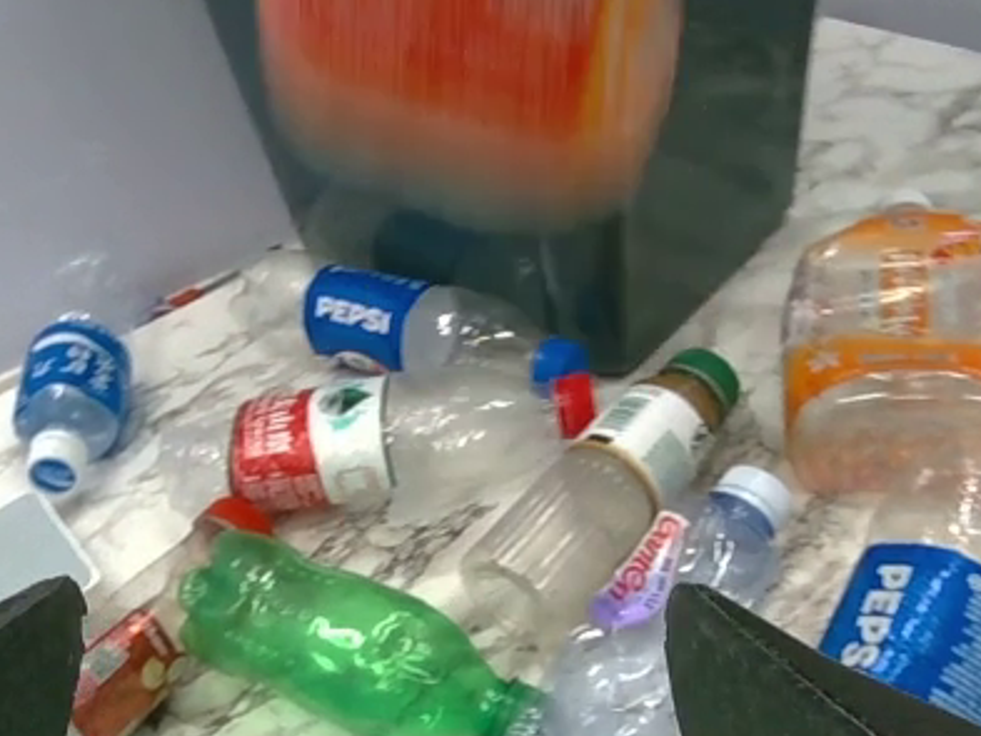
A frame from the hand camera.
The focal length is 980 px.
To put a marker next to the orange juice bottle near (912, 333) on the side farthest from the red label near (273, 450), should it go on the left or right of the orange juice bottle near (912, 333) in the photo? Right
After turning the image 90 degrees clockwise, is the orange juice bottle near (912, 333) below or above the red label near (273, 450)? Below
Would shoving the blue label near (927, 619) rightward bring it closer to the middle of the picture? No
